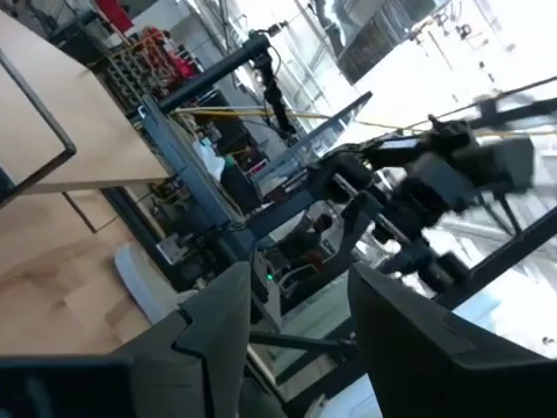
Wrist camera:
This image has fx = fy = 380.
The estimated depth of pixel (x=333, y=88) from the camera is 404.3cm.
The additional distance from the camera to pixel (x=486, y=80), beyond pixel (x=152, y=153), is 211.8cm.
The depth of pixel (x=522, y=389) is 4.4cm.
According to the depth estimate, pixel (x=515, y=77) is 253.4cm from the camera.
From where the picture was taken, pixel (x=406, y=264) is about 38.8cm away.
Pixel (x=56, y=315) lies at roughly 38.6cm from the camera.
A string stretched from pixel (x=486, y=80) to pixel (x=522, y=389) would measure 315.2cm.
